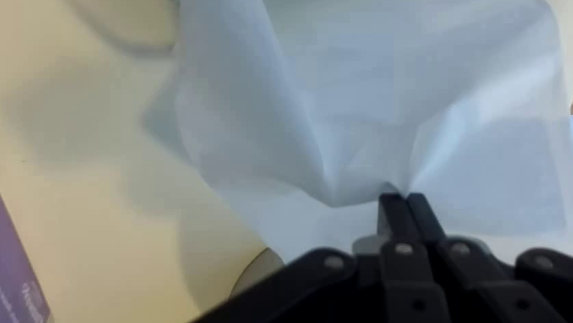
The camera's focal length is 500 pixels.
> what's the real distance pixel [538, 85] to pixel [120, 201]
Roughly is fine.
26 centimeters
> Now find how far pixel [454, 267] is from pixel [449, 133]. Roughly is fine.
6 centimeters
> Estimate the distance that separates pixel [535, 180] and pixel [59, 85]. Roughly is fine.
24 centimeters
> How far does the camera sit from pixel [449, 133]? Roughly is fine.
17 centimeters
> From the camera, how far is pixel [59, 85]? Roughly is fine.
28 centimeters
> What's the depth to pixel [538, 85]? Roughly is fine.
17 centimeters
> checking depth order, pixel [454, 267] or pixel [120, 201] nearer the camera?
Pixel [454, 267]
